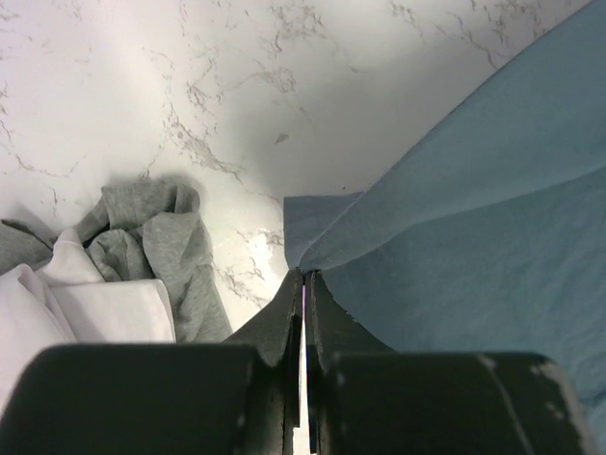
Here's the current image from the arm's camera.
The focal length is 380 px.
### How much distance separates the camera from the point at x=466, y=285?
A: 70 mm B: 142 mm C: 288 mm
C

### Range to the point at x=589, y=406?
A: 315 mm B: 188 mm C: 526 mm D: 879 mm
A

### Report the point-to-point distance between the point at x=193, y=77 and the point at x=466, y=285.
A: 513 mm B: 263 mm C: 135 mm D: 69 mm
B

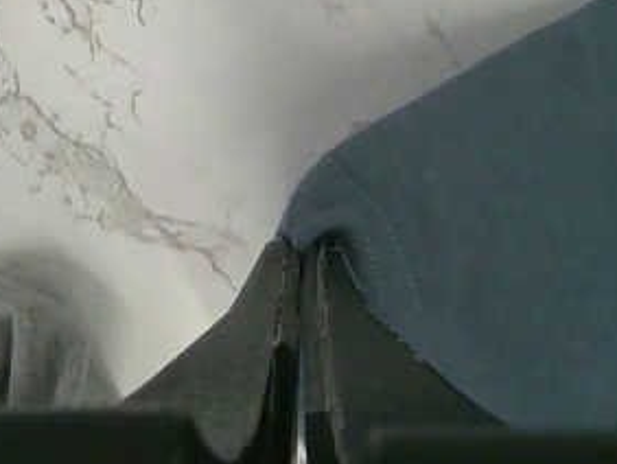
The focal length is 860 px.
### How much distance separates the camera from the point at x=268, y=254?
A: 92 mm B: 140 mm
B

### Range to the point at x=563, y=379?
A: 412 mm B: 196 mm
B

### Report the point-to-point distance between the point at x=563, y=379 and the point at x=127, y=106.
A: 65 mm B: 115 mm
B

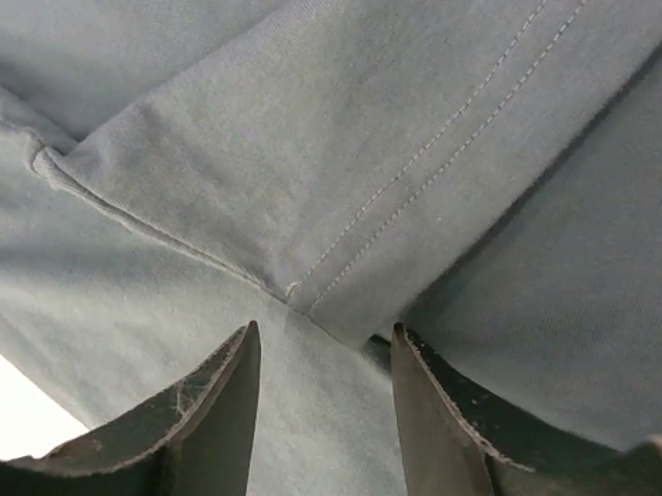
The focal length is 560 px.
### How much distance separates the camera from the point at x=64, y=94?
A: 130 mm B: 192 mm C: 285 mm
B

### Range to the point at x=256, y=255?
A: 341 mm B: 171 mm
B

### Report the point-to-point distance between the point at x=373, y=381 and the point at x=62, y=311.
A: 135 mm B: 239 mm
A

